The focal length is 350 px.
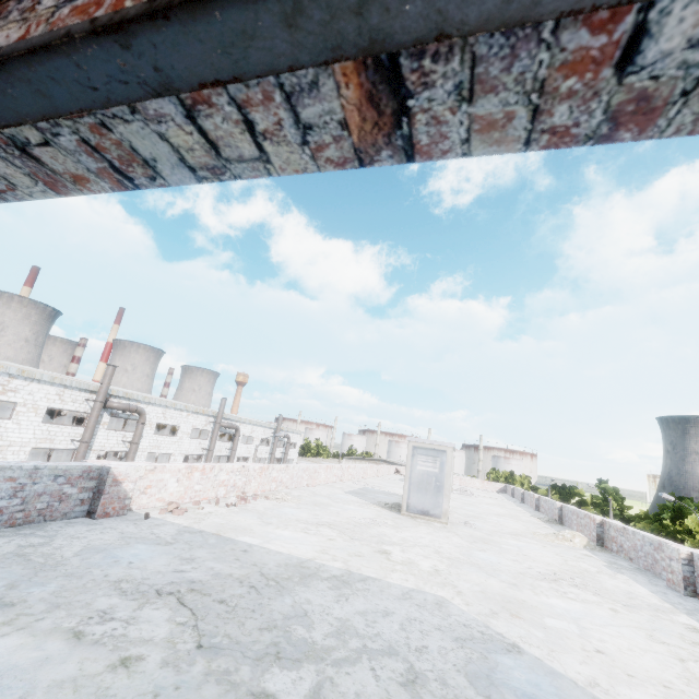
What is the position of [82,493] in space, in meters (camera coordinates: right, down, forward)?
(-4.19, 2.26, 5.49)

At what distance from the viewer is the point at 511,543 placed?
9.01 meters

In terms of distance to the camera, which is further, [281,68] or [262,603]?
[262,603]

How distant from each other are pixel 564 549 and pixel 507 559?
10.9 ft

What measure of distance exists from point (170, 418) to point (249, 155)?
3594cm

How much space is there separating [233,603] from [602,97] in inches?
178

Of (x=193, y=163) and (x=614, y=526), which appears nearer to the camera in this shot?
(x=193, y=163)

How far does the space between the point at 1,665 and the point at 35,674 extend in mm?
248

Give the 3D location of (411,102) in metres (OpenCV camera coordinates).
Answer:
(0.09, -0.38, 0.53)

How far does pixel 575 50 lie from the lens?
1.44 ft

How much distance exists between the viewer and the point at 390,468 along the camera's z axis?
99.5 feet

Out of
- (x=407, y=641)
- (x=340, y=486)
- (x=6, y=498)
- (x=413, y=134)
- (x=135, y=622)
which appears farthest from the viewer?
(x=340, y=486)

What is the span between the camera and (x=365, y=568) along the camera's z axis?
5273mm

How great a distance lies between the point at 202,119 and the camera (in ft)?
2.04

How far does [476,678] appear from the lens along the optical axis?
2953mm

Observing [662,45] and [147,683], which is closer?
[662,45]

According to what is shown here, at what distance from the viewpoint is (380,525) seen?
28.0 ft

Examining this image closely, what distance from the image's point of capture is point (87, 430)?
23.8 meters

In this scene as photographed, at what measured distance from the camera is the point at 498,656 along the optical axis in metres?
3.36

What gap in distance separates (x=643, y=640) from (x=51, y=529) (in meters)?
7.80

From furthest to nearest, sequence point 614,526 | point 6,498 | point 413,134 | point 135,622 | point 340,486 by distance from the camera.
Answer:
1. point 340,486
2. point 614,526
3. point 6,498
4. point 135,622
5. point 413,134

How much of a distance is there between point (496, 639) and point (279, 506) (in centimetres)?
631

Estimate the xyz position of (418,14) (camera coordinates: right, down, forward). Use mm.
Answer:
(80, -386, 403)
